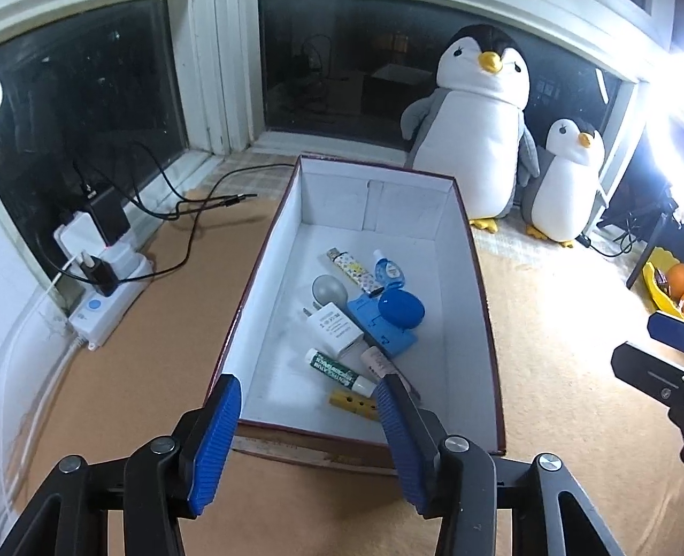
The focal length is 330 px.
Has the patterned lighter @ 351,270 got more than 20 centimetres of space between it and the camera? (yes/no) yes
Pick the farther one: the white charger @ 335,326 or the spot at 222,63. the spot at 222,63
From this vantage point, how far off is the spot at 487,248? 45.5 centimetres
In this image, is the blue round case @ 402,307 over 17 centimetres away from the camera? (yes/no) yes
Tell me the distance from the viewpoint to the spot at 258,289. 27.3 centimetres
Could you figure out which of the green tube @ 335,369 and the box @ 482,315 is farther away? the green tube
